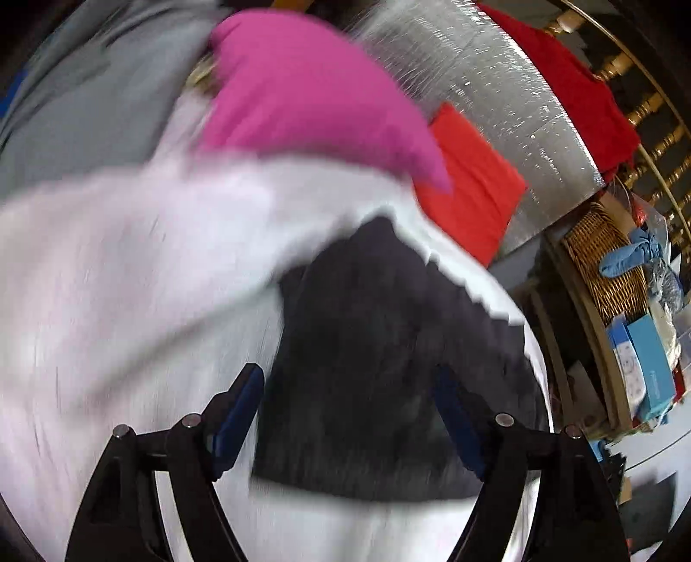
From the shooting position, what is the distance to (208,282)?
20.9cm

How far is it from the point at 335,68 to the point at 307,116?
7.9 centimetres

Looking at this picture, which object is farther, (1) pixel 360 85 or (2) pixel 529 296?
(2) pixel 529 296

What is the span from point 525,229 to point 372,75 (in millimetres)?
910

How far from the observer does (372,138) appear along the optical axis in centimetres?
26.8

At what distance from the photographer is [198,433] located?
2.50 inches

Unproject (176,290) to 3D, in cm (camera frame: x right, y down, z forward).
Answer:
(-14.0, -0.4, 18.7)

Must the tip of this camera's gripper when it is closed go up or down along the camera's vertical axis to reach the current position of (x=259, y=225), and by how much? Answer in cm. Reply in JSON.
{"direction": "up", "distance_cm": 11.6}

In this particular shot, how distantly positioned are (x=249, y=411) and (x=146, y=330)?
0.429 feet

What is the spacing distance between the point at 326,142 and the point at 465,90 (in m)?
0.680

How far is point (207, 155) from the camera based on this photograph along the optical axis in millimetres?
284

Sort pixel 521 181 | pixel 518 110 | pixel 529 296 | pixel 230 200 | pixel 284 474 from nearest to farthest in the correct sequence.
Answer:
pixel 284 474, pixel 230 200, pixel 518 110, pixel 521 181, pixel 529 296

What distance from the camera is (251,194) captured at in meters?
0.308

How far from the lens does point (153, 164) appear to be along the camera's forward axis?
0.235m

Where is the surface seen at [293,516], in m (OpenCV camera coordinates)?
(-0.038, 0.163, 0.141)

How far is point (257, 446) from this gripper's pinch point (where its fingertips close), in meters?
0.100

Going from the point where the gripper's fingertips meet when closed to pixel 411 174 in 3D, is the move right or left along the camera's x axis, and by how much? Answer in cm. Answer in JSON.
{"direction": "right", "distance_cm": 10.3}

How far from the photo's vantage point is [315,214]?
13.82 inches

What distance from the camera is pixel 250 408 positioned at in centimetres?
9.1

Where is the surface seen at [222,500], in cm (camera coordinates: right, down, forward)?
(-8.3, 13.8, 12.4)

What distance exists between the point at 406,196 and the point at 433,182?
0.066 metres

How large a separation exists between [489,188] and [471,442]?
0.815 metres

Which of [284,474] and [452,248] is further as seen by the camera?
[452,248]

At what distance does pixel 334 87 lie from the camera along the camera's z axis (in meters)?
0.209

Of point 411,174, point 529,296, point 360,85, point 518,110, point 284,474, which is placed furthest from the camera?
point 529,296

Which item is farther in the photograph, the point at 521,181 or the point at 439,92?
the point at 521,181

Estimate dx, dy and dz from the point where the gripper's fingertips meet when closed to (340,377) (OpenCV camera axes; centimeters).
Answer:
(-0.4, 2.9, 6.8)
